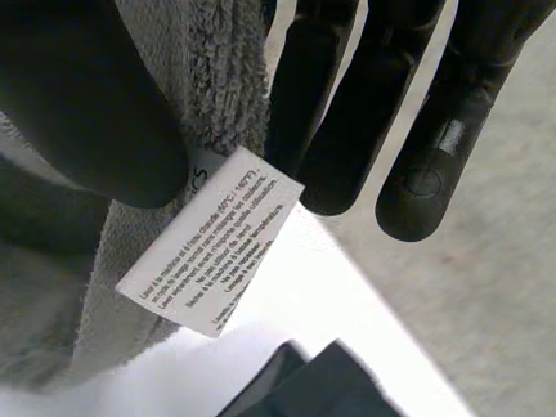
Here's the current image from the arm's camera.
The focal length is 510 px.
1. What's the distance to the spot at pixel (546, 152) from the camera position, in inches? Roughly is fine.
approximately 23in
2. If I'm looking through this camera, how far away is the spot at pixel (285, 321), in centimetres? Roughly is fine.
approximately 52cm
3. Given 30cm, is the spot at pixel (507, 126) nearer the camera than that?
no
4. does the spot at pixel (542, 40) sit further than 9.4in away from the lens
yes
